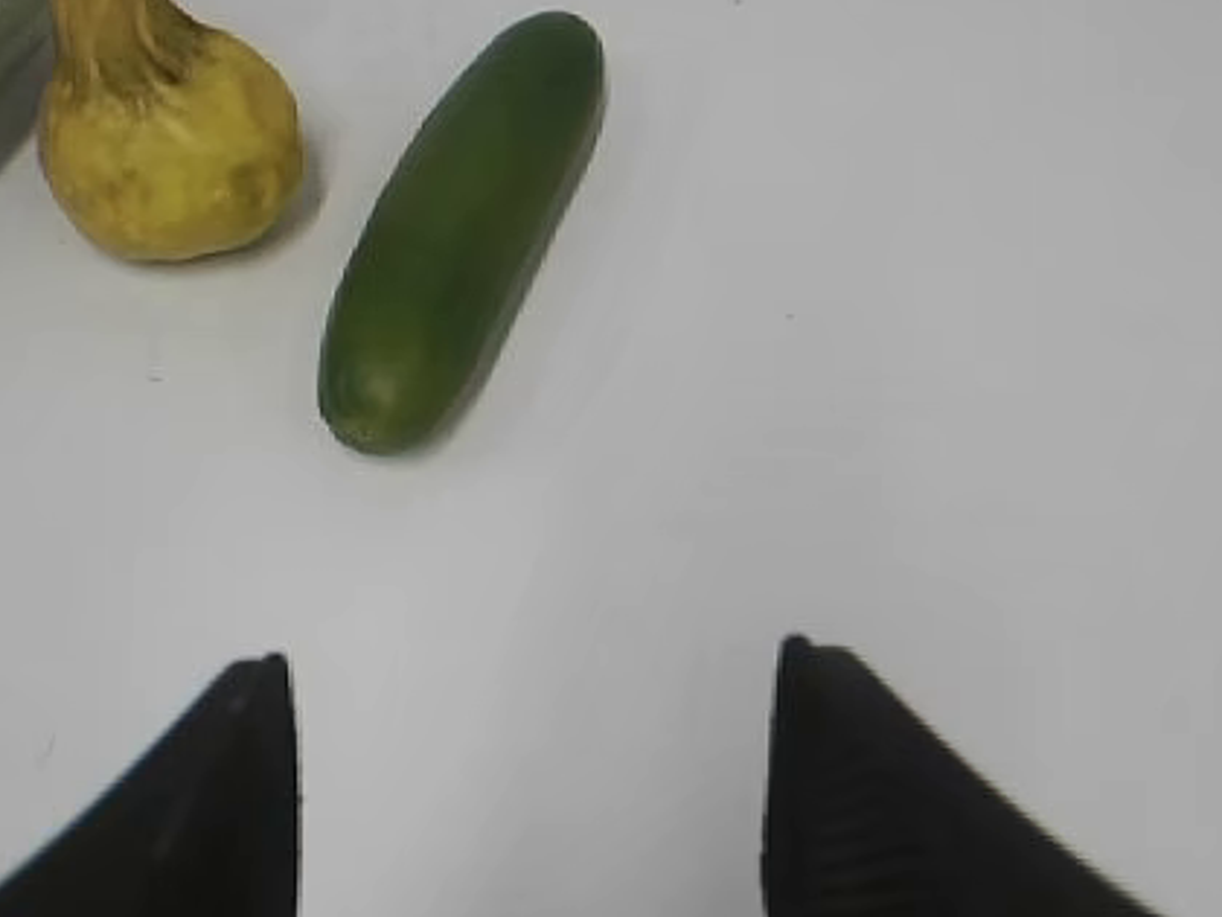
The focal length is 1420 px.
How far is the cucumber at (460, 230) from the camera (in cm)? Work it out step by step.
Real span ≈ 4.9 cm
Edge pixels: (381, 193), (534, 265)
Apparent span = sqrt((534 - 381)^2 + (265 - 193)^2) = 169 px
Distance from the camera = focal length * real span / apparent span = 1420 * 4.9 / 169 = 41.2 cm
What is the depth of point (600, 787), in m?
0.350
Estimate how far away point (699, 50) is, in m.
0.508
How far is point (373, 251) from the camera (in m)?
0.398
